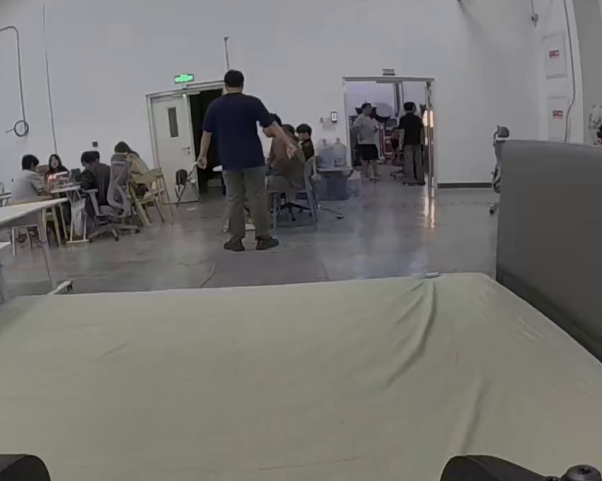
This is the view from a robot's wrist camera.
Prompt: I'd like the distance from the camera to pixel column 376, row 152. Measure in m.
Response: Approximately 7.463 metres

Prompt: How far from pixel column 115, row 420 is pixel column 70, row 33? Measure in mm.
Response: Approximately 7959 millimetres

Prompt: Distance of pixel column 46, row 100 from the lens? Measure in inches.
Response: Approximately 250.7 inches

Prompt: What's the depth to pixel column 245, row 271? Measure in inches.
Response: Approximately 125.9 inches

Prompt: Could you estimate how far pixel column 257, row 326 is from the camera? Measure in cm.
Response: Approximately 112.8 centimetres

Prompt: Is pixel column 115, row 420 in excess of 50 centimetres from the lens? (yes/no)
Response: Yes

